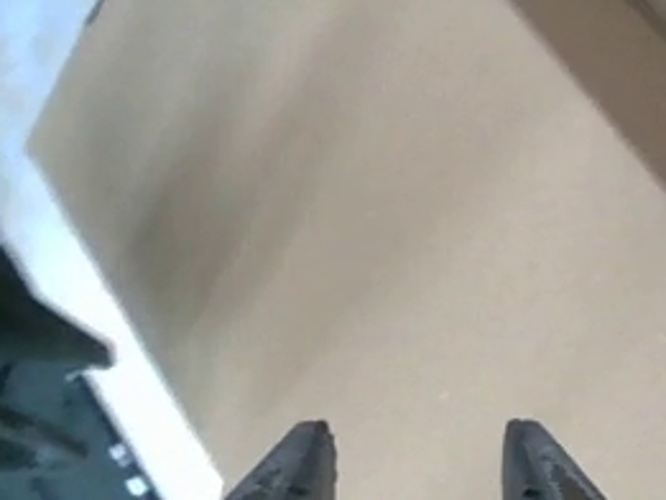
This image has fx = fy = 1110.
- distance from point (x=320, y=177) to the folded panel @ (x=486, y=177) (m): 0.057
- point (x=320, y=177) distance from lens (m): 0.313
- point (x=294, y=154) compared to point (x=503, y=258), nearer: point (x=503, y=258)
- distance point (x=294, y=154) to point (x=608, y=179) (m): 0.102
- shallower of point (x=14, y=123) and point (x=174, y=126): point (x=174, y=126)
